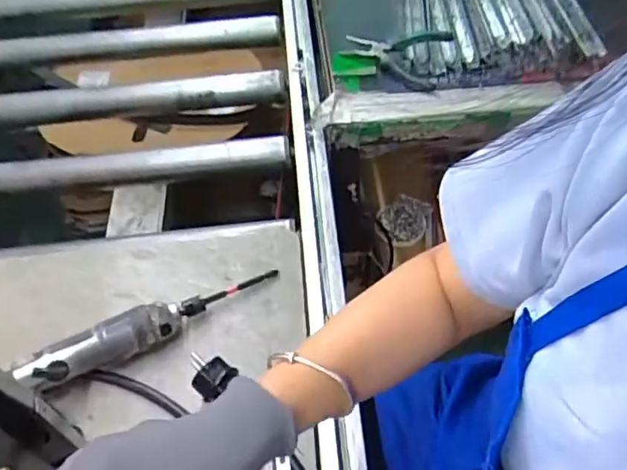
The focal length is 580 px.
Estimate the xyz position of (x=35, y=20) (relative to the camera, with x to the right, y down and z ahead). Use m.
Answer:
(-0.512, -0.397, 1.100)

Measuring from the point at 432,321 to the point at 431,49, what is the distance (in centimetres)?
50.6

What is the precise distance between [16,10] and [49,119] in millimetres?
346

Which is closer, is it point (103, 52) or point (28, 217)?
point (103, 52)

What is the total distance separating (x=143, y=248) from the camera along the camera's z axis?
670 mm

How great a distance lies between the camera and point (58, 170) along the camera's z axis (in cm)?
78.7

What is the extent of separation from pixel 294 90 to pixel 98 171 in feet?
0.959

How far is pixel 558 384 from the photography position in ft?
0.902

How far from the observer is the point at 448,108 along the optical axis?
751 millimetres

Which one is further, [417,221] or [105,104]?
[417,221]

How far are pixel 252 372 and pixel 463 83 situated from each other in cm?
47.1

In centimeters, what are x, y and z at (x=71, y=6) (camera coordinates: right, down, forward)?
(-43.7, -41.4, 107.4)

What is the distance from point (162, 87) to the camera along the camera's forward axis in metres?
0.855

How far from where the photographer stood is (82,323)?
60.0 centimetres

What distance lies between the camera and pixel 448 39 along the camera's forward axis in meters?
0.780

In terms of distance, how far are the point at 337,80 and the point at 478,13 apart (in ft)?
0.747

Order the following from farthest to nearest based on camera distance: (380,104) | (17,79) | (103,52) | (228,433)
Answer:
1. (17,79)
2. (103,52)
3. (380,104)
4. (228,433)

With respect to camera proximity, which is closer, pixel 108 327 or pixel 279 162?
pixel 108 327

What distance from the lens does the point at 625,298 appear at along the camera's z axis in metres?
0.246

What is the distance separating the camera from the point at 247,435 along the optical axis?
0.316 metres

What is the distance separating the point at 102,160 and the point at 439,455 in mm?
562

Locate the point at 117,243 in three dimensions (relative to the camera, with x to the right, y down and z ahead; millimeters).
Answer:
(-225, 10, 681)

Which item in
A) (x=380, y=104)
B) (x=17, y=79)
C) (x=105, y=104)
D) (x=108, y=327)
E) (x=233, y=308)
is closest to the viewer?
(x=108, y=327)
